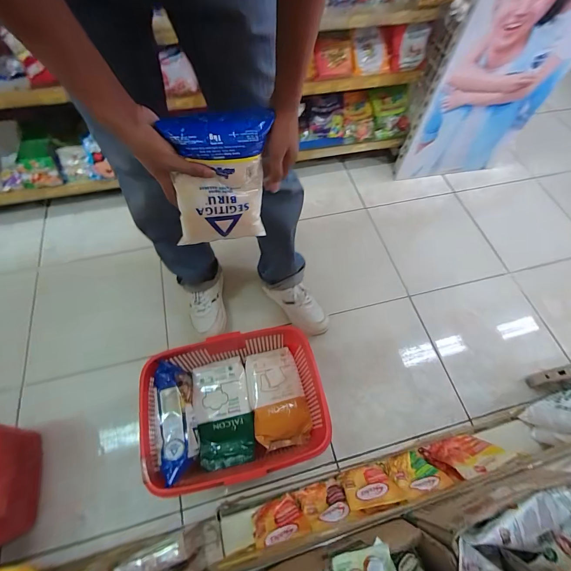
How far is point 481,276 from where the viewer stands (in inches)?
41.30

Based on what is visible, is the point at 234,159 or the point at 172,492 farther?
the point at 172,492

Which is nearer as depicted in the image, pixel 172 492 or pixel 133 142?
pixel 133 142

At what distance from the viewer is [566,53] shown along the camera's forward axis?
93.2 centimetres

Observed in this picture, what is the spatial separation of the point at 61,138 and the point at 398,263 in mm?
1262

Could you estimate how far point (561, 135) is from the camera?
57.70 inches

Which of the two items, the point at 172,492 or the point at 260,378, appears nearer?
the point at 172,492

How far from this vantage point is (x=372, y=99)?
3.702 ft

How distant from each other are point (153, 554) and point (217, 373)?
1.123 ft

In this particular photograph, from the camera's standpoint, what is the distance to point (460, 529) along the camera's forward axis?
0.953 ft

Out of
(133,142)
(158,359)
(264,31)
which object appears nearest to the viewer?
(133,142)

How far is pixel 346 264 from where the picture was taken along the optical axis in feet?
3.598

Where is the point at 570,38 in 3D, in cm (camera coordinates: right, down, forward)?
(86.0, -74.4, 89.9)

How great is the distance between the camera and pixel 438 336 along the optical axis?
940 mm

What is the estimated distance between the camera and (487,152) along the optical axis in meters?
1.180

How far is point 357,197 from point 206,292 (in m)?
0.714

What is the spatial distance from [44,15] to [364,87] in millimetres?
973

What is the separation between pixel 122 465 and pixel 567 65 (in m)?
1.775

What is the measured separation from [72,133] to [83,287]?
0.561m

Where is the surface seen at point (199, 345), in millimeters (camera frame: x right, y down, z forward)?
(-208, 147, 727)

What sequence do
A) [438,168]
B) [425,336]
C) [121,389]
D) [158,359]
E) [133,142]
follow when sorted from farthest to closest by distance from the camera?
1. [438,168]
2. [121,389]
3. [425,336]
4. [158,359]
5. [133,142]

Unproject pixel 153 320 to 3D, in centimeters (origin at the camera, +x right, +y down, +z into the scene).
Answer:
(-56.9, 15.1, 128.9)

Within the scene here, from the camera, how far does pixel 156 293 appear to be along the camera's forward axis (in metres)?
1.317
